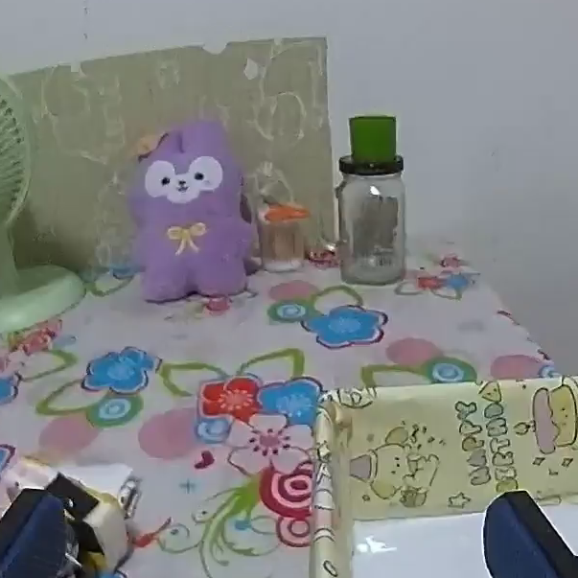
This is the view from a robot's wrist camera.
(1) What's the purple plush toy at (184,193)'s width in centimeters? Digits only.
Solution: 12.7
